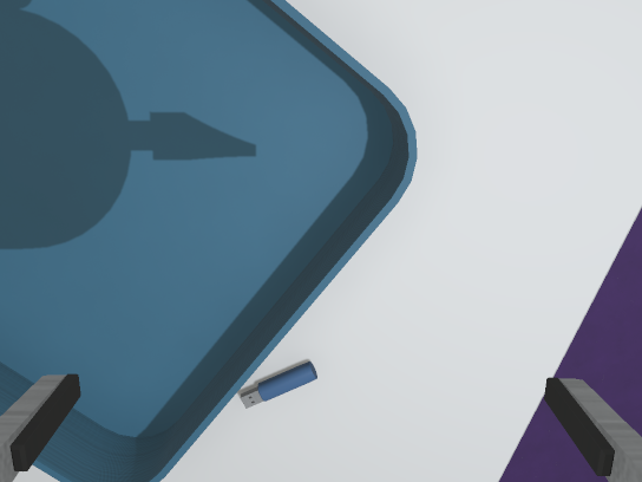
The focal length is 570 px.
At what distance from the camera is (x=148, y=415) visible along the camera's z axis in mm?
346

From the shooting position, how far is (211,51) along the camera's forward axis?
28.7cm

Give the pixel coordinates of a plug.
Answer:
(280, 384)

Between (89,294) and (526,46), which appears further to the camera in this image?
(89,294)

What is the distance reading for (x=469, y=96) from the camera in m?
0.300

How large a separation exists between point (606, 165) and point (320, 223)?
6.25 inches

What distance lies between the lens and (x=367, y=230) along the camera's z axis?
0.872 ft

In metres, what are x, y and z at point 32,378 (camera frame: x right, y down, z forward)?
(-0.172, 0.082, 0.337)

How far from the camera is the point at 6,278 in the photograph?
12.56 inches

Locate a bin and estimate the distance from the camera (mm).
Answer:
[137, 191], 307 mm

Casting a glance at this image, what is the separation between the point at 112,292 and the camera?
323 millimetres

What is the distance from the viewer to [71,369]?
1.102 ft

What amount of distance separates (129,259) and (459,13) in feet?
0.720

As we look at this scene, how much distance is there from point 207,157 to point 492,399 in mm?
224

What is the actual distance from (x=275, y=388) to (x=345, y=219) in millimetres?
108

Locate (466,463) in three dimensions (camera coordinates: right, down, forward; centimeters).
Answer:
(9.3, 14.1, 36.5)

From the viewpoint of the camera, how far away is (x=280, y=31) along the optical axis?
0.937 feet
